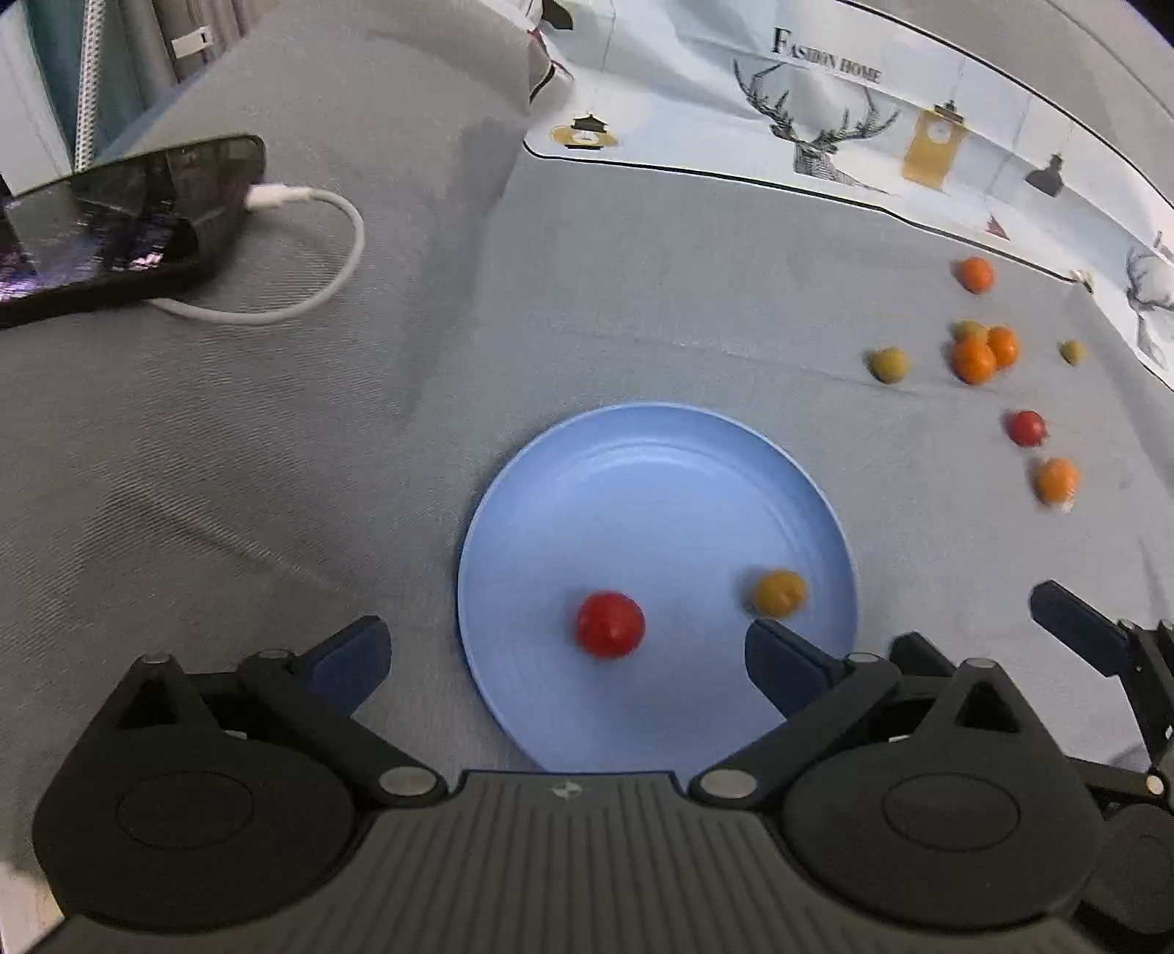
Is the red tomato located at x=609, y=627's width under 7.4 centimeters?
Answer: Yes
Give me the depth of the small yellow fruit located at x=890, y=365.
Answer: 34.2 centimeters
